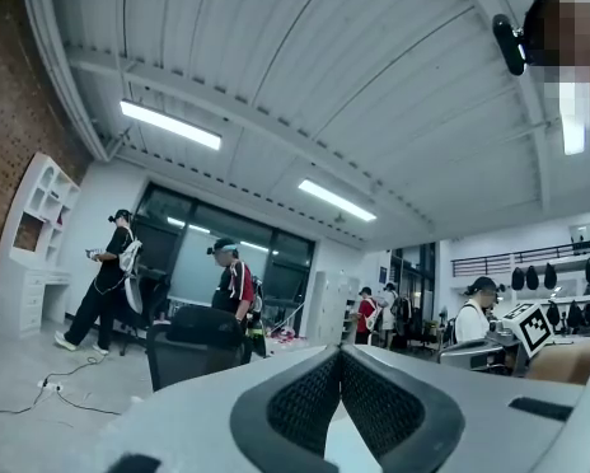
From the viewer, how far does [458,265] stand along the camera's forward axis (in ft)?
14.127

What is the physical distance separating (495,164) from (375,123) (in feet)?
4.868

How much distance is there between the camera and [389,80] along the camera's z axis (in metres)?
1.199

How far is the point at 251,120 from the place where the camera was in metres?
1.799

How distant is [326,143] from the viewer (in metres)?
2.083

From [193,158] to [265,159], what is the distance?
1262mm

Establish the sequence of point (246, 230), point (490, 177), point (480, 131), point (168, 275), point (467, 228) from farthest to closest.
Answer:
1. point (246, 230)
2. point (168, 275)
3. point (467, 228)
4. point (490, 177)
5. point (480, 131)

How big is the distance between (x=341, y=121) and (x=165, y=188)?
11.062 ft

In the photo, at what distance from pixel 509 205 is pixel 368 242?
3.094 meters

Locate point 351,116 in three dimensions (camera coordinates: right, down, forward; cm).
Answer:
(50.3, -117.8, 165.3)

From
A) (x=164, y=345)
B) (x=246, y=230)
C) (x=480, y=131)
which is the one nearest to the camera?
(x=164, y=345)

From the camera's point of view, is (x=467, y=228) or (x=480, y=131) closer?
(x=480, y=131)

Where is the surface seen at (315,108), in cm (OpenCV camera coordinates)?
(16.0, -124.2, 169.0)

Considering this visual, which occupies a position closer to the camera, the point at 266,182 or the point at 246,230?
the point at 266,182

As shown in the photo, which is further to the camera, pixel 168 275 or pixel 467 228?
pixel 168 275

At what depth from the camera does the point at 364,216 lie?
2.690m

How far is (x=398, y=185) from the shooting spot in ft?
7.785

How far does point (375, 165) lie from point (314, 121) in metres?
0.927

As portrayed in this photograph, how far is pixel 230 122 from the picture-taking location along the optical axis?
2100 mm

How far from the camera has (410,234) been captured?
3.447 m

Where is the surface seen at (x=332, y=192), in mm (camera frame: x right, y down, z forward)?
(454, -551, 2332)

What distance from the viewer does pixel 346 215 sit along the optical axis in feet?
11.899

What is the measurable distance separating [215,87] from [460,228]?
3.939m
